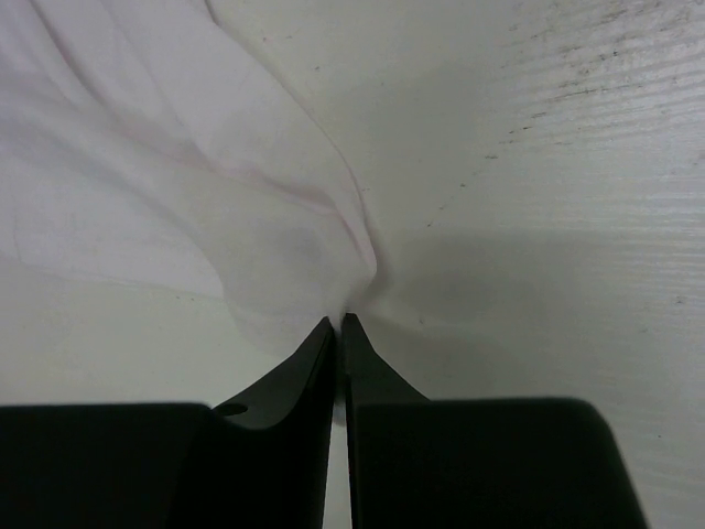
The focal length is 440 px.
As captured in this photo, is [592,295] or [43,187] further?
[43,187]

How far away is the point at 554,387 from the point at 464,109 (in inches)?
3.57

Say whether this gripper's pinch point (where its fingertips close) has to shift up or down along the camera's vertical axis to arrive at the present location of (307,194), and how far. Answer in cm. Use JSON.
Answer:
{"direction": "up", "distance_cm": 4.7}

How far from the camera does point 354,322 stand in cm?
13.8

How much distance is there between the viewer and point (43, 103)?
0.744 ft

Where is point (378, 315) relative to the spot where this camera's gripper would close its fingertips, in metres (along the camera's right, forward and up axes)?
(0.014, 0.010, 0.002)

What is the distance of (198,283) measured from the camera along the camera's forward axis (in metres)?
0.200

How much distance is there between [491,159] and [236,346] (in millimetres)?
134

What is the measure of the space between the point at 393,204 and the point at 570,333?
6.9cm

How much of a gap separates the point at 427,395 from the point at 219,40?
0.160 m

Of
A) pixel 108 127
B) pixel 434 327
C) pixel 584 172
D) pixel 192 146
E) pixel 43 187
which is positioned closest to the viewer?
pixel 584 172

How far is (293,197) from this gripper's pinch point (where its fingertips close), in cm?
5.3

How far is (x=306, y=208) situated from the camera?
165 mm

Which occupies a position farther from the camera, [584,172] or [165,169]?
[165,169]

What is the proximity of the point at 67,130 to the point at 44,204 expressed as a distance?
59mm

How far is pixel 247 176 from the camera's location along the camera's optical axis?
0.581 ft

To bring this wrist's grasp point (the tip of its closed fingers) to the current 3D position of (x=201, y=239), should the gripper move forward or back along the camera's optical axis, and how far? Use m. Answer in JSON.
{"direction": "forward", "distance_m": 0.044}

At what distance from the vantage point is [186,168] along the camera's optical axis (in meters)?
0.191

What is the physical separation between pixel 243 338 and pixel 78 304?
12.7cm

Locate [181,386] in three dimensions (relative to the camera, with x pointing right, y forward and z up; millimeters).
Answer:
(-88, 218, -60)

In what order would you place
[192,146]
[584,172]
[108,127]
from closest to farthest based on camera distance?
1. [584,172]
2. [192,146]
3. [108,127]

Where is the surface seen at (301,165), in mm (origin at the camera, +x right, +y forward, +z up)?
(-20, 164, 39)

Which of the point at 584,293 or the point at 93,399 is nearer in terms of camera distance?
the point at 584,293

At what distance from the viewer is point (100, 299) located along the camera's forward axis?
0.240 metres

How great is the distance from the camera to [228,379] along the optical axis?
20.1 cm

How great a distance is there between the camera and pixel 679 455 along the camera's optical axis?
121mm

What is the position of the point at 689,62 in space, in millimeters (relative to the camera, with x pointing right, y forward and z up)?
(83, 107, 51)
